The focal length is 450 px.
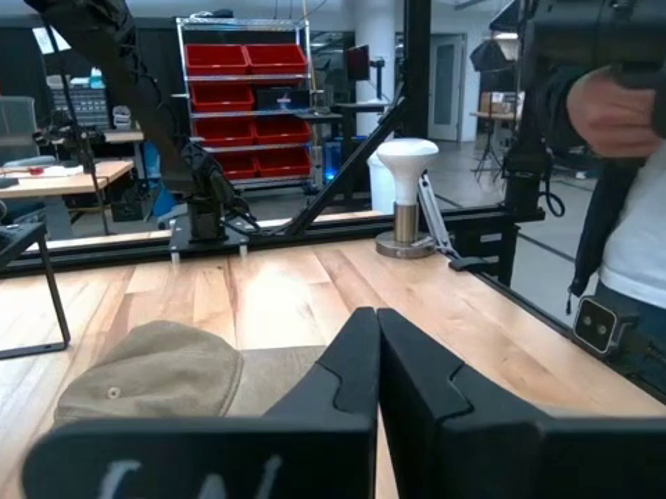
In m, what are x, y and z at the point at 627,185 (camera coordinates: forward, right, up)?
(0.627, 0.418, 0.091)

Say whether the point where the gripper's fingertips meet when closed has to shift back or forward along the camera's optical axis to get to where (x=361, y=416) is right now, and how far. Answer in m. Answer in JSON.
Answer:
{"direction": "back", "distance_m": 0.051}

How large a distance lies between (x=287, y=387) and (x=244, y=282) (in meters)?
0.326

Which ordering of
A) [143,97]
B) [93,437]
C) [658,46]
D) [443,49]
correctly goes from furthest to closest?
[443,49] > [143,97] > [658,46] > [93,437]

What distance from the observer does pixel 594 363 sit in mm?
420

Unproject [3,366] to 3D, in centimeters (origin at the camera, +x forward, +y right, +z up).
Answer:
(44.8, -33.0, -11.8)

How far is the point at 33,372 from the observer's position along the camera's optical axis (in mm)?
437

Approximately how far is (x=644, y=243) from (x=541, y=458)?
703mm

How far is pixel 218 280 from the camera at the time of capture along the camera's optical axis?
2.132 ft

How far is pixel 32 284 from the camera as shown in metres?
0.646

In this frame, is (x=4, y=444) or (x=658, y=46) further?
(x=4, y=444)

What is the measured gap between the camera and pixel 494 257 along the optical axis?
2.847ft

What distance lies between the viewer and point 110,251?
2.414ft

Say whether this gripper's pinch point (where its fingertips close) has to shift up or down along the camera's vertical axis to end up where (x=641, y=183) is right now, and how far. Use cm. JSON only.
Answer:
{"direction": "up", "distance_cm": 10.9}

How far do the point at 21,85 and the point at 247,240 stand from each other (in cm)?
452.4

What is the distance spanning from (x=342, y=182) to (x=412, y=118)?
0.525ft

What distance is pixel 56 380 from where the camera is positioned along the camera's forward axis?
424mm

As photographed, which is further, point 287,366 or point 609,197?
point 609,197

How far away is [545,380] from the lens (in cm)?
39.7

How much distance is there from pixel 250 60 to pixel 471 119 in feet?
8.439

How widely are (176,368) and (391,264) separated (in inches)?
15.82

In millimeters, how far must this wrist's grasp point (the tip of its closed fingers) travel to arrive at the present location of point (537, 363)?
375

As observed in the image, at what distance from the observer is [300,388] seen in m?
0.068

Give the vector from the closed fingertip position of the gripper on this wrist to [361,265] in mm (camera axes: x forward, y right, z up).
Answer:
(576, 32, -4)

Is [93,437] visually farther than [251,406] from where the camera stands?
No

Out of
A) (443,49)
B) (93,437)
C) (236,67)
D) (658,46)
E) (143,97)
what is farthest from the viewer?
(443,49)

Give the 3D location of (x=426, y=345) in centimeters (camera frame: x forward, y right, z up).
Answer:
(8.2, 1.7, -1.8)
